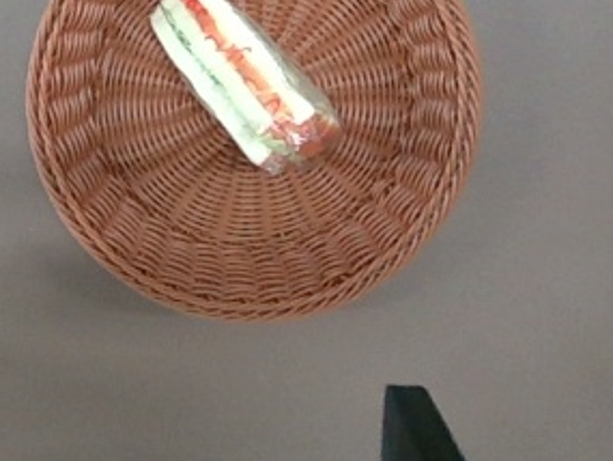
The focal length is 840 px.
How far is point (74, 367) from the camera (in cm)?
62.6
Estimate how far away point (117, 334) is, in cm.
62.1
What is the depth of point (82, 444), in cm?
63.7
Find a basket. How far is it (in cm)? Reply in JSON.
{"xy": [216, 238], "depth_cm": 59.1}
